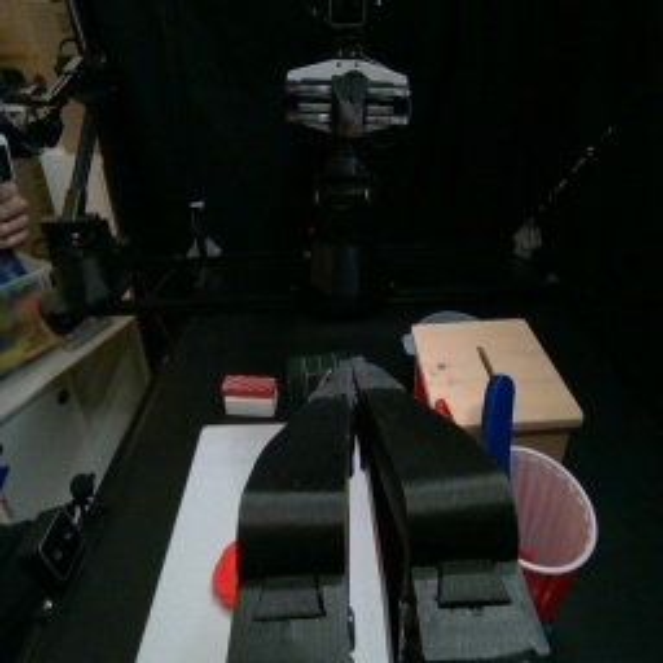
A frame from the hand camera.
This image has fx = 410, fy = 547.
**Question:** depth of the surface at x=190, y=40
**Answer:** 80.2 centimetres.

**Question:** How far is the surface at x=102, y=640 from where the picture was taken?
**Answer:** 37.6 centimetres.

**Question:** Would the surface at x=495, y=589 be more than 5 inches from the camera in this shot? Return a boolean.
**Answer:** False

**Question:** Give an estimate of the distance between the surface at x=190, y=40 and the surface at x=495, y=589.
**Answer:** 92.3 centimetres.

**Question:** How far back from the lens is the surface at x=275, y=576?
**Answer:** 7.1 centimetres.

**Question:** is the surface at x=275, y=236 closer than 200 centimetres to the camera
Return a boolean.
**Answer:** True

